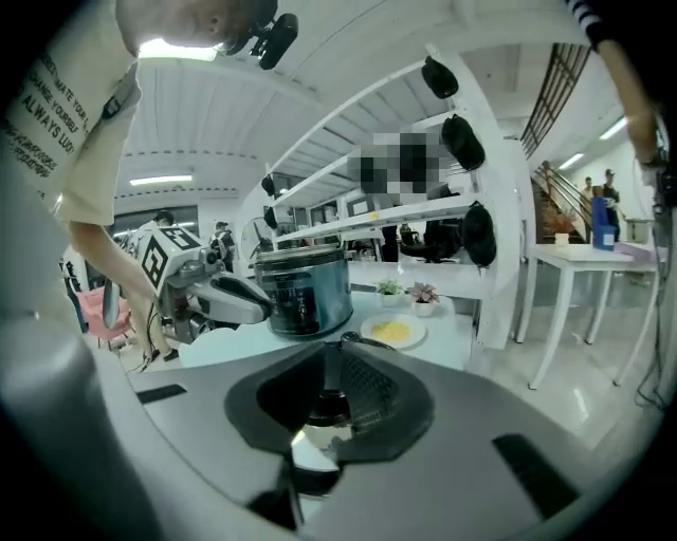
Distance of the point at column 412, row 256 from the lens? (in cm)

164.6 cm

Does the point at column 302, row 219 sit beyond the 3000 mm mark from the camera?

yes

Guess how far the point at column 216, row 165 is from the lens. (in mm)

2417 mm

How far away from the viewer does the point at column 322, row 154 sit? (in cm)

154.3 cm

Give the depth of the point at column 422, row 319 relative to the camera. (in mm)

387 mm

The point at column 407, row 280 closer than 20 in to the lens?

no

